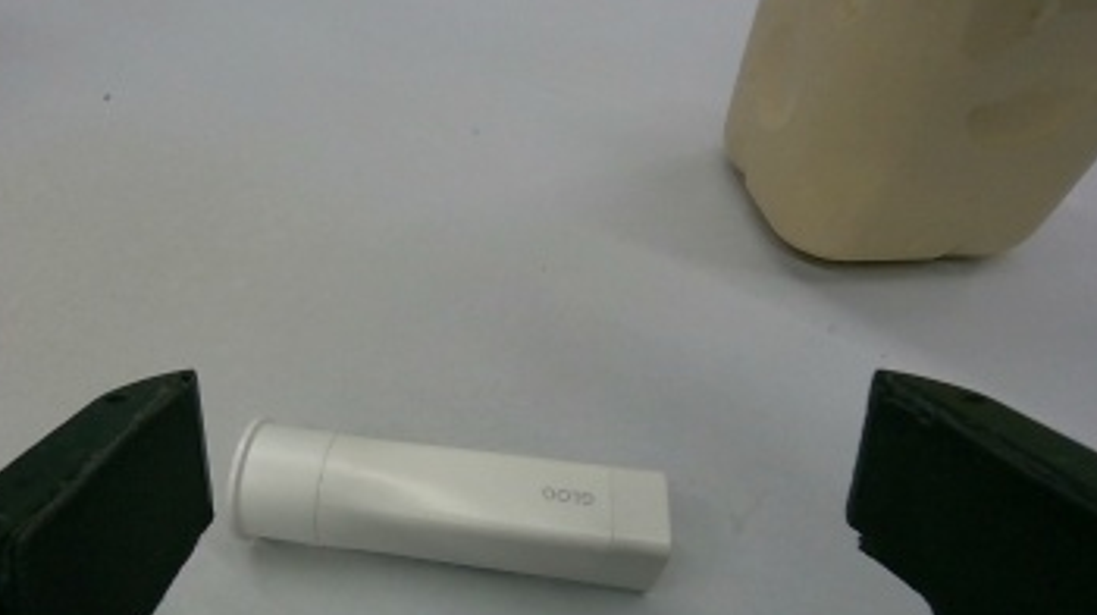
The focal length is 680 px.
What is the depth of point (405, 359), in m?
0.19
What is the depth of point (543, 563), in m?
0.14
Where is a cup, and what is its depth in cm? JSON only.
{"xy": [932, 114], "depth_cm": 16.6}
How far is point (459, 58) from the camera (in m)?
0.31
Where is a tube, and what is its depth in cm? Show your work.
Pixel: (456, 503)
Edges: (237, 473), (668, 534)
Span in the image = √((668 − 237)² + (534 − 473)²) = 435 px
Physical span ≈ 8.6 cm
Distance from the camera = focal length × physical span / span in the image = 680 × 8.6 / 435 = 13.4 cm
